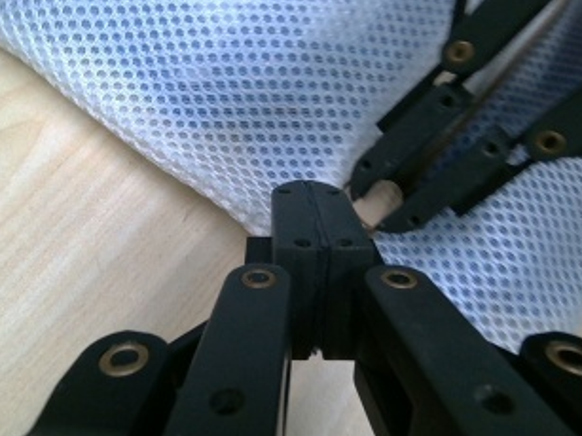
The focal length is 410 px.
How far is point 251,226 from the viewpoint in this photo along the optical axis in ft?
0.41

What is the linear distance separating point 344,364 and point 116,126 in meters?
0.10

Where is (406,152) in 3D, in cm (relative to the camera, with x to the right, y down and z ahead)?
(3.1, -1.8, 11.2)

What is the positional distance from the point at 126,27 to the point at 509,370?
0.15 m

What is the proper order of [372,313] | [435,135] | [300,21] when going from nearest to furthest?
[372,313] < [435,135] < [300,21]

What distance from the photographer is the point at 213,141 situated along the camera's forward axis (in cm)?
13.3

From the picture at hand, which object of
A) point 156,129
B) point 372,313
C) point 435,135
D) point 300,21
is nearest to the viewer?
point 372,313

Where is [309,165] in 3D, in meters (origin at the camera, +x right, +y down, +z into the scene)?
(0.006, -0.017, 0.138)

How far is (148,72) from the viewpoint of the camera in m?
0.14

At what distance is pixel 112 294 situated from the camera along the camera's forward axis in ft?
0.39

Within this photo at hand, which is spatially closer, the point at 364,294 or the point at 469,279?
the point at 364,294

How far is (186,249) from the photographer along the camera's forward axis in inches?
5.02

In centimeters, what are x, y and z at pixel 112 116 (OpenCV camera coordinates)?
(-5.7, -3.3, 13.0)

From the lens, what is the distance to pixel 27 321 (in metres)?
0.11

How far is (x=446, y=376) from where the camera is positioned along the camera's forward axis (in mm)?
44

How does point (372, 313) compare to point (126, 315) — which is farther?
point (126, 315)

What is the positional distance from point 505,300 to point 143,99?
13.3cm

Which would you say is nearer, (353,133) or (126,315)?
(126,315)

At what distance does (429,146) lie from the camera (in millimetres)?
132

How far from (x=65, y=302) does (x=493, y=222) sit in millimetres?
135

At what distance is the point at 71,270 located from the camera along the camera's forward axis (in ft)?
0.39

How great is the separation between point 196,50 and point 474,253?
116mm

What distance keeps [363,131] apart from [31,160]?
110 millimetres
